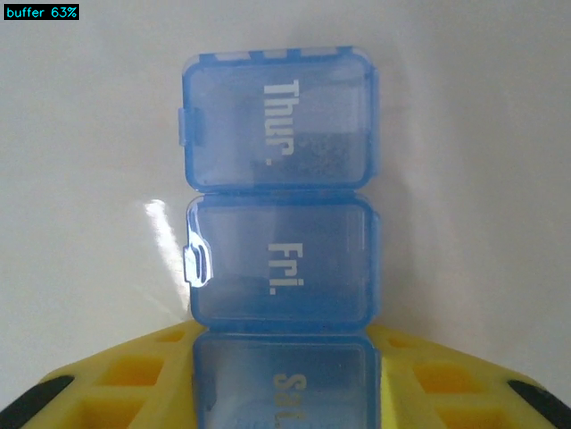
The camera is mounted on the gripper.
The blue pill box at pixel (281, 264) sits 2.7 inches from the camera.
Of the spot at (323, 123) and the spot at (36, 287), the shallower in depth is the spot at (323, 123).
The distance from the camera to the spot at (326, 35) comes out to 3.5 inches.
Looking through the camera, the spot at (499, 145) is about 3.4 inches away.
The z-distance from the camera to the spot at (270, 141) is 2.7 inches.
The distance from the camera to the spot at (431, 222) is 3.5 inches.
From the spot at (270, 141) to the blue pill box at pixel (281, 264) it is 1.0 inches.
